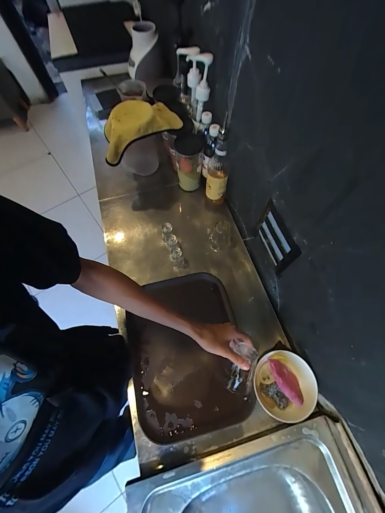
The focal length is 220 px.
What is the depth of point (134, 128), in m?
0.689
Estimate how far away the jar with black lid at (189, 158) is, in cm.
78.4
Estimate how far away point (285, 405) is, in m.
0.511
